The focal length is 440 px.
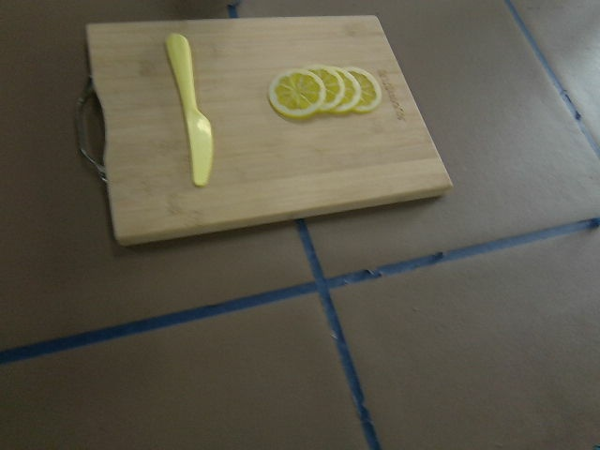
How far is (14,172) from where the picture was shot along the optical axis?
38.9cm

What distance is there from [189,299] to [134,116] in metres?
0.186

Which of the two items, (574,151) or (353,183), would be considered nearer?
(353,183)

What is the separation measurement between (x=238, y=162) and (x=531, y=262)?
1.039ft

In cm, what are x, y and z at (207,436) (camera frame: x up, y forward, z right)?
(-15.9, 33.3, -7.1)

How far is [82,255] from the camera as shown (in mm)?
371

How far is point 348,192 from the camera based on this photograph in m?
0.426

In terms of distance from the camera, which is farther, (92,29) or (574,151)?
(574,151)

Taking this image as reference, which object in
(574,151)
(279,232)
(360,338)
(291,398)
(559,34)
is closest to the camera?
(291,398)

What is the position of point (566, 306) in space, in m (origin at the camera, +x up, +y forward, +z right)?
(-0.079, 0.439, 0.269)

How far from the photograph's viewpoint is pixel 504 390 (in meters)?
0.391

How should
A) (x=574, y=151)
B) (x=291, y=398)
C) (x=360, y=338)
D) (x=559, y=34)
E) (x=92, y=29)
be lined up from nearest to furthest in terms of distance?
1. (x=291, y=398)
2. (x=360, y=338)
3. (x=92, y=29)
4. (x=574, y=151)
5. (x=559, y=34)

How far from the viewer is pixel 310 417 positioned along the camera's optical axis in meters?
0.351

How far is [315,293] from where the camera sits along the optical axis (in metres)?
0.395

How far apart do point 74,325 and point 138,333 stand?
0.162 ft

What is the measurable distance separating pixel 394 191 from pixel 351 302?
0.397ft

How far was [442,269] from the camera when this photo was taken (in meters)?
0.430

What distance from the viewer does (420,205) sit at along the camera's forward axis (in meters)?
0.456

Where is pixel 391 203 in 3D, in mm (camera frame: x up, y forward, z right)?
(24, 450, 94)

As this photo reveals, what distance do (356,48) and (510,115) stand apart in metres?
0.208

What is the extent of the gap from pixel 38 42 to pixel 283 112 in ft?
0.870

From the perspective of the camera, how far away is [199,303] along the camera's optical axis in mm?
372

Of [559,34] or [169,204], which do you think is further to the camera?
[559,34]
